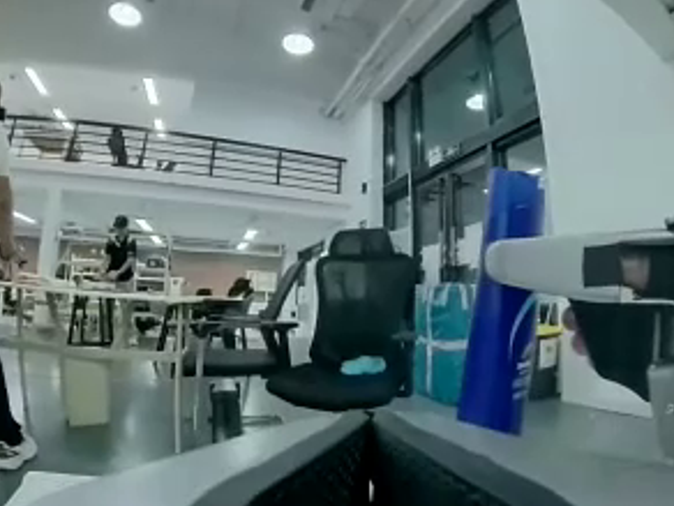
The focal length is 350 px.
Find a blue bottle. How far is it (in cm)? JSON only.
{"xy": [499, 299], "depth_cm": 19.1}
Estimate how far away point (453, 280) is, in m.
4.104
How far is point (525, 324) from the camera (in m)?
0.189
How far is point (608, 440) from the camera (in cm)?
151.5
